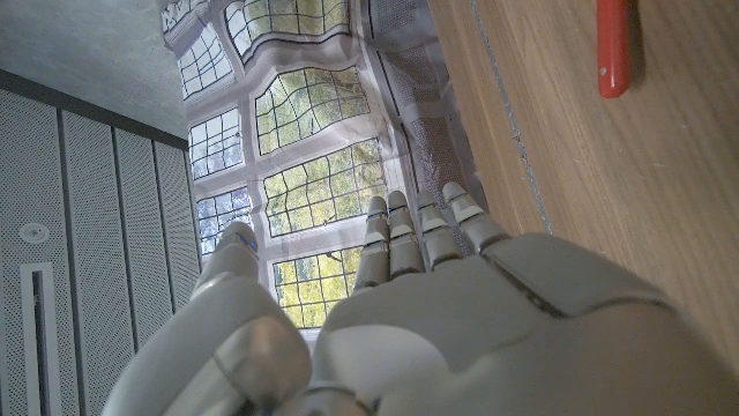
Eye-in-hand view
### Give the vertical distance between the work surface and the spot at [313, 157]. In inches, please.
14.8 inches

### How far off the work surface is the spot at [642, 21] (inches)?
0.0 inches

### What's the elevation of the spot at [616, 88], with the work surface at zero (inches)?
0.6 inches

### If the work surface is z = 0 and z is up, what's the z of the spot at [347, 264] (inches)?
13.6 inches

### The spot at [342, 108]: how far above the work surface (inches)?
10.6 inches

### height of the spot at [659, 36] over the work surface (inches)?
0.0 inches

